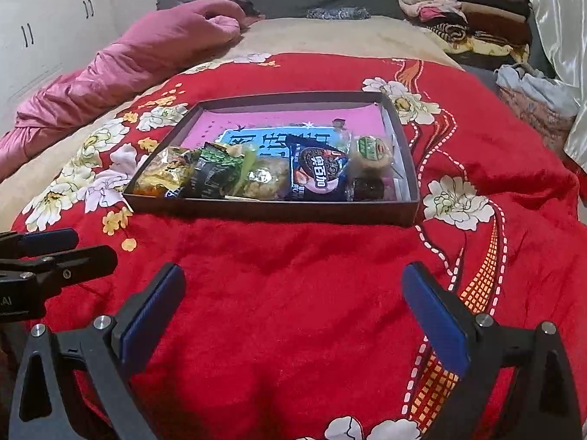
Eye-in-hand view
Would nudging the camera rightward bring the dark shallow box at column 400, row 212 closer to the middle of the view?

yes

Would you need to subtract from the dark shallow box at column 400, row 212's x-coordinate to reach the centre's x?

yes

